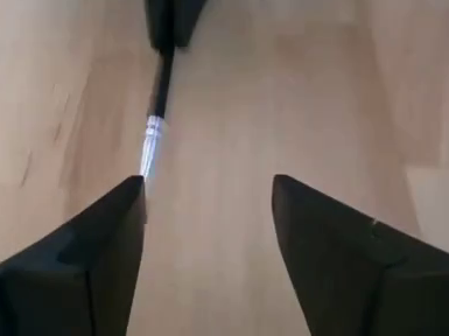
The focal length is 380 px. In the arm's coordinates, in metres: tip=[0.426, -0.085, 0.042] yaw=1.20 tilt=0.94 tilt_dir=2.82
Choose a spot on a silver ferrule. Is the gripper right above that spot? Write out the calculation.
Silver ferrule: pixel (156, 123)
Going straight down, the gripper lands at: (211, 242)
Gap right in the picture ≈ -0.023 m
Gap up in the picture ≈ 0.052 m
Picture right, in the arm's axes = (cos(yaw), sin(yaw)) = (cos(1.20), sin(1.20)) = (0.362, 0.932)
Picture up, in the arm's axes = (-sin(yaw), cos(yaw)) = (-0.932, 0.362)
Move = gap right × picture right + gap up × picture up = -0.023 × (0.362, 0.932) + 0.052 × (-0.932, 0.362) = (-0.057, -0.003) m
Goal = tip + move = (0.426, -0.085) + (-0.057, -0.003) = (0.369, -0.088) m
Length of the move = √((-0.057)² + (-0.003)²) = 0.057 m
Lined up (within 0.02 m)? 0.057 ≥ 0.02, so no
